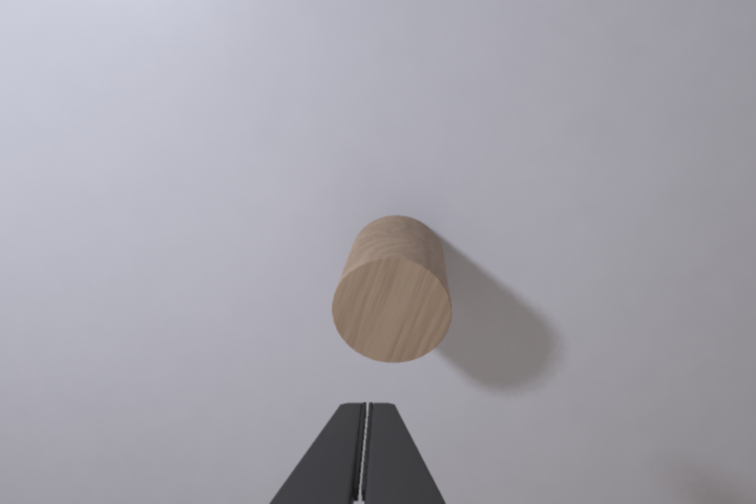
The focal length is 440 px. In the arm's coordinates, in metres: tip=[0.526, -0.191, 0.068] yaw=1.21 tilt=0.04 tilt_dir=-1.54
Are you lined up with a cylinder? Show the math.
Cylinder: pixel (393, 291)
Where the gripper would land: (385, 284)
Gap right in the image ≈ 0.005 m
Gap up in the image ≈ -0.004 m
Image right, in the arm's axes = (cos(yaw), sin(yaw)) = (cos(1.21), sin(1.21)) = (0.353, 0.936)
Image up, in the arm's axes = (-sin(yaw), cos(yaw)) = (-0.936, 0.353)
Move = gap right × image right + gap up × image up = 0.005 × (0.353, 0.936) + (-0.004) × (-0.936, 0.353) = (0.006, 0.003) m
Goal = tip + move = (0.526, -0.191) + (0.006, 0.003) = (0.532, -0.188) m
Length of the move = √(0.006² + 0.003²) = 0.007 m
Lined up (within 0.02 m)? 0.007 < 0.02, so yes
